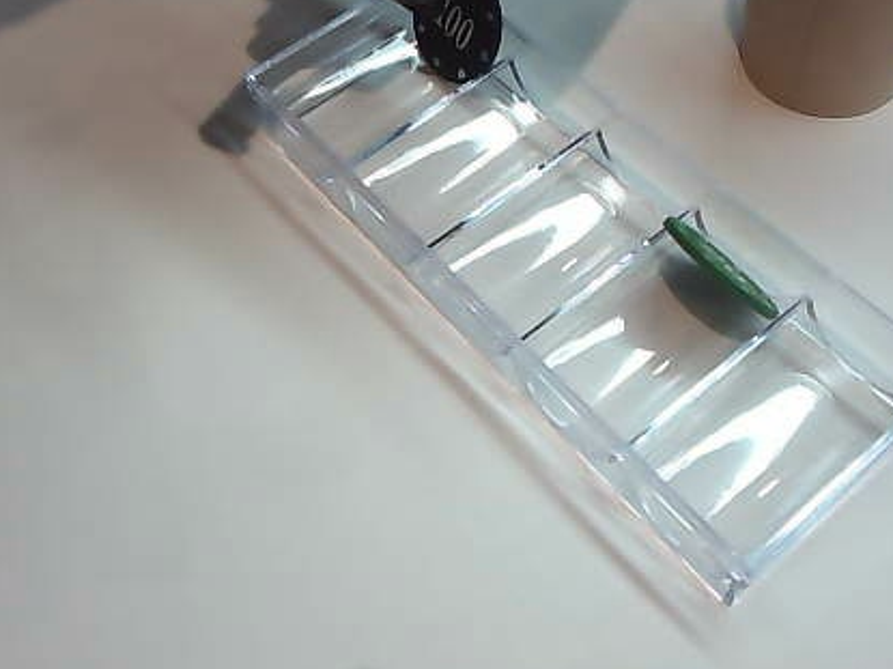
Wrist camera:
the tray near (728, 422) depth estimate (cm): 26
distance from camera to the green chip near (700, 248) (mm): 264
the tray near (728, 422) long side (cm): 23
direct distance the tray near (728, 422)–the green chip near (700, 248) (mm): 47
